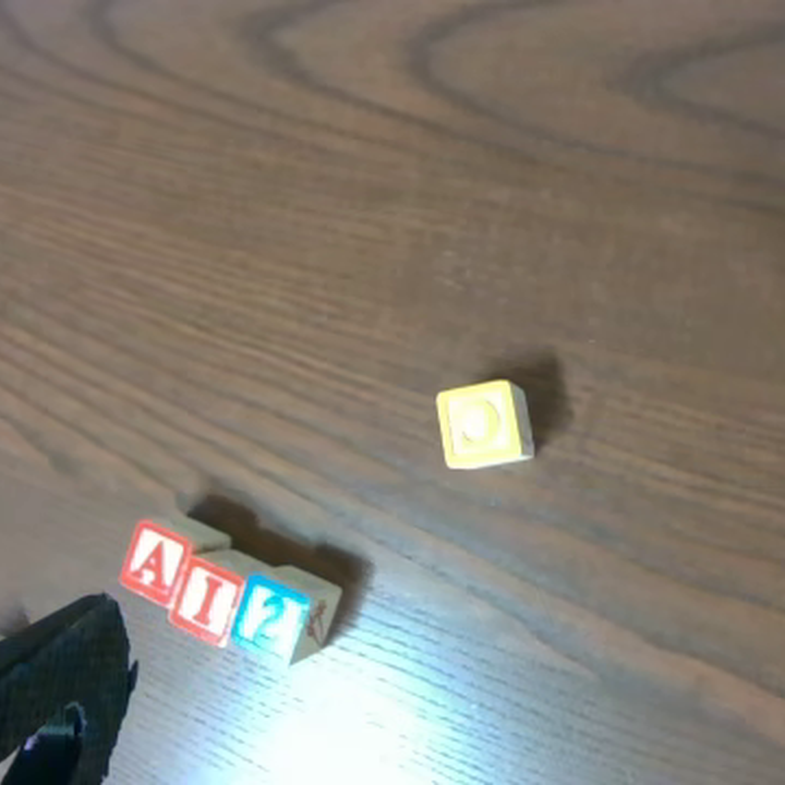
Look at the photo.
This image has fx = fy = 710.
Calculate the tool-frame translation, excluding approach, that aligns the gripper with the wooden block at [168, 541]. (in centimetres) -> left by 12.7 and down by 11.5
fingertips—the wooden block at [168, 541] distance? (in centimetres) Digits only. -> 24.6
